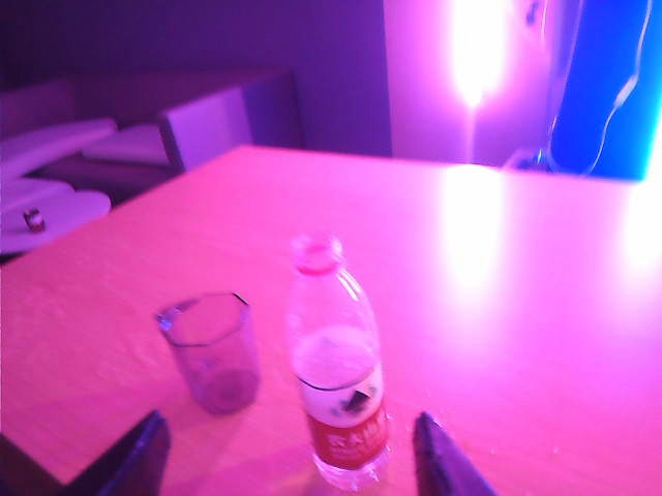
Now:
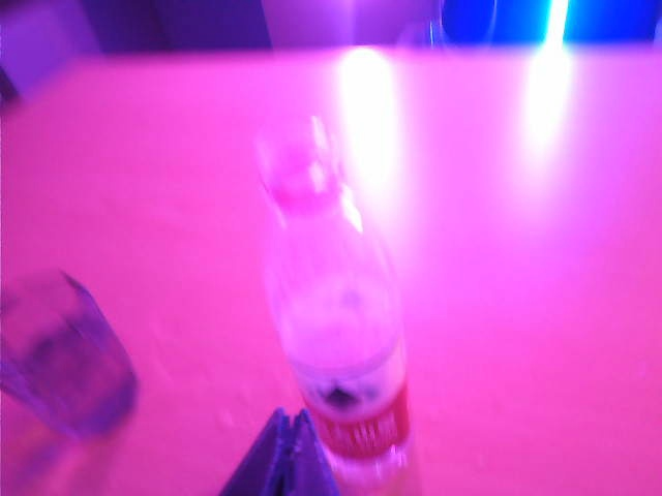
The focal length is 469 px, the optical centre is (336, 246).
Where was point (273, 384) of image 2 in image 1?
hidden
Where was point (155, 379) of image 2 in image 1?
[271, 383]
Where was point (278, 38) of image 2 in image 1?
[400, 150]
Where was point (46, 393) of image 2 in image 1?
[207, 366]
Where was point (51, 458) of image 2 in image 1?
[190, 421]
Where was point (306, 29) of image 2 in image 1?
[425, 141]
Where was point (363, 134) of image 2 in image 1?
[460, 233]
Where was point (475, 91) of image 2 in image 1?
[565, 213]
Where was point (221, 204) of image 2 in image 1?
hidden
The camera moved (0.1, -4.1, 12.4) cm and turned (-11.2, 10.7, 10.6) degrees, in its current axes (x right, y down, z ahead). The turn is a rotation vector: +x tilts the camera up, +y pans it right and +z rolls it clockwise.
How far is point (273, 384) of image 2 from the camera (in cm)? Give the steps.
Same point in image 1: hidden, so can't triangulate
Depth ≈ 36.7 cm
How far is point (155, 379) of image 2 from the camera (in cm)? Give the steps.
Same point in image 1: (271, 383)
Lens distortion: small
With the camera's turn undone = (271, 383) rotated by (11.2, -10.7, -10.6) degrees = (201, 309)
Shift in y = 309 − 379 = -70 px
Pixels from centre = 309 − 246 = 63 px
Depth = (focal length × move down − pixels from centre × move ahead) ÷ shift = (469 × (-4.1) − 63 × 12.4) ÷ (-70) = (-1922.9 − 781.2) ÷ (-70) = -2704.1 ÷ (-70) = 38.6 cm
